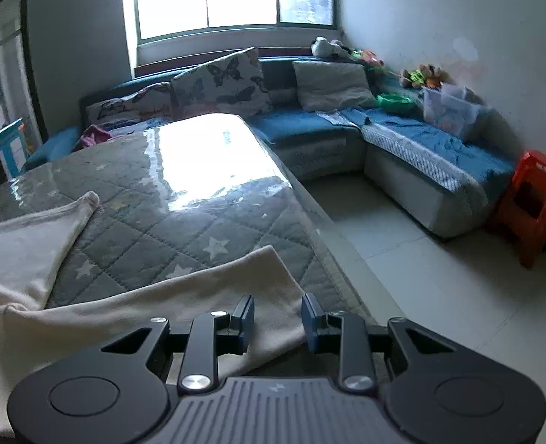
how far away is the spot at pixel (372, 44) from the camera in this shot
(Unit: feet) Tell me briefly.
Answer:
Its depth is about 6.9 feet.
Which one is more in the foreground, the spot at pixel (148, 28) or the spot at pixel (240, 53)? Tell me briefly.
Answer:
Closer: the spot at pixel (240, 53)
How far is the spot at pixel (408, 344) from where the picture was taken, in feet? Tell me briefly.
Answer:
Approximately 0.2 feet.
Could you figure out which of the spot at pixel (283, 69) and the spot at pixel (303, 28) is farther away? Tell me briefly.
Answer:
the spot at pixel (303, 28)
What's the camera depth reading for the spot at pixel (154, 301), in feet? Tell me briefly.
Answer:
Roughly 0.6 feet from the viewpoint.
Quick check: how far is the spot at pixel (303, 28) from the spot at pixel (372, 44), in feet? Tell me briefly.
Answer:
Close to 2.4 feet.
